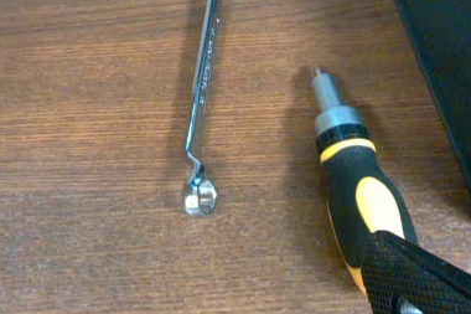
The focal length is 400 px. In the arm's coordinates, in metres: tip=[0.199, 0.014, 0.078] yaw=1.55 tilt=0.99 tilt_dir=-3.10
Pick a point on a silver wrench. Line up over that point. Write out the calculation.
Silver wrench: pixel (198, 194)
Going straight down, the gripper lands at: (192, 298)
Error right in the image ≈ 0.004 m
Error up in the image ≈ 0.045 m
Image right, in the arm's axes = (cos(yaw), sin(yaw)) = (cos(1.55), sin(1.55)) = (0.021, 1.000)
Image up, in the arm's axes = (-sin(yaw), cos(yaw)) = (-1.000, 0.021)
Move = error right × image right + error up × image up = 0.004 × (0.021, 1.000) + 0.045 × (-1.000, 0.021) = (-0.045, 0.005) m
Goal = tip + move = (0.199, 0.014) + (-0.045, 0.005) = (0.154, 0.019) m
Distance to move = √((-0.045)² + 0.005²) = 0.045 m
Already lined up (within 0.02 m)? 0.045 ≥ 0.02, so no
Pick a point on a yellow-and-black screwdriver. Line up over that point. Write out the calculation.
Yellow-and-black screwdriver: pixel (367, 210)
Going straight down, the gripper lands at: (192, 298)
Error right in the image ≈ 0.071 m
Error up in the image ≈ 0.028 m
Image right, in the arm's axes = (cos(yaw), sin(yaw)) = (cos(1.55), sin(1.55)) = (0.021, 1.000)
Image up, in the arm's axes = (-sin(yaw), cos(yaw)) = (-1.000, 0.021)
Move = error right × image right + error up × image up = 0.071 × (0.021, 1.000) + 0.028 × (-1.000, 0.021) = (-0.027, 0.072) m
Goal = tip + move = (0.199, 0.014) + (-0.027, 0.072) = (0.172, 0.086) m
Distance to move = √((-0.027)² + 0.072²) = 0.077 m
Already lined up (within 0.02 m)? 0.077 ≥ 0.02, so no
